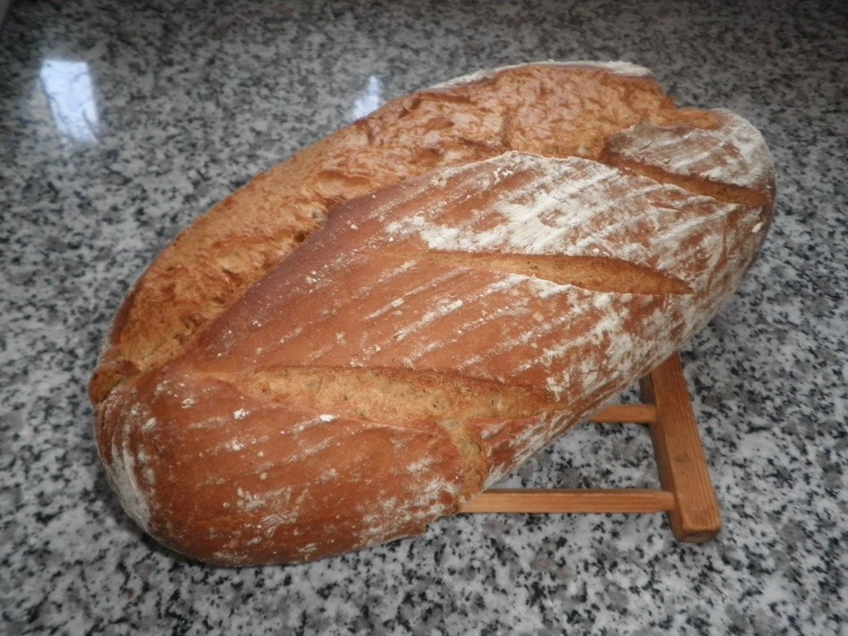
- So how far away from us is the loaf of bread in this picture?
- 43.0 cm
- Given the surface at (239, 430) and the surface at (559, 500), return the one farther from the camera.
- the surface at (559, 500)
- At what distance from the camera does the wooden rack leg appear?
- 50.3 cm
